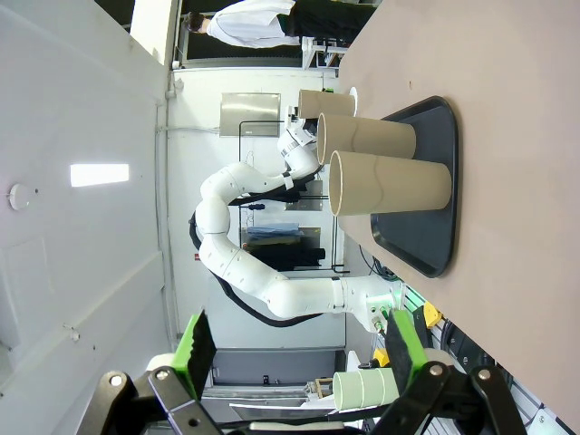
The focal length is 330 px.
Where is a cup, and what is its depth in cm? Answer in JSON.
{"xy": [367, 183], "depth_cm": 38.9}
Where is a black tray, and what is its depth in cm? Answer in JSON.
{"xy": [420, 237], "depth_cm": 50.8}
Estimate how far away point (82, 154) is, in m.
2.22
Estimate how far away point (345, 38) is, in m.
2.19
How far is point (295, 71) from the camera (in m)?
4.11
